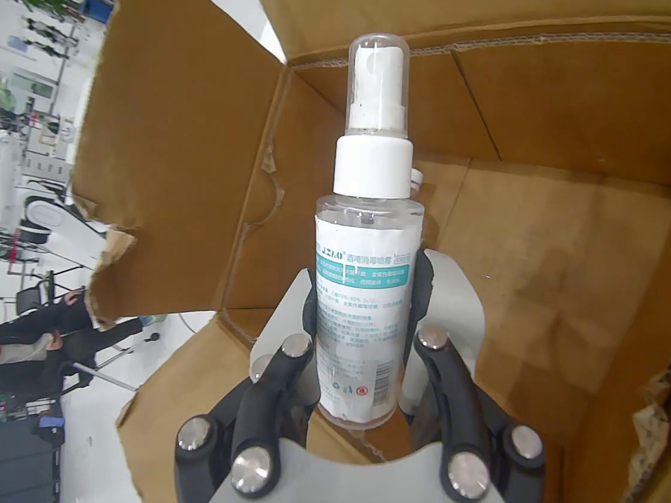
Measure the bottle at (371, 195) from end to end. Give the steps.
True size ≈ 13.8 cm
Endpoints: (344, 426), (390, 35)
Size in the image = √((390 - 344)² + (426 - 35)²) = 394 px
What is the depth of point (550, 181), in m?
0.245
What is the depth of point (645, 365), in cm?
14.6
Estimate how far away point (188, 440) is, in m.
0.064
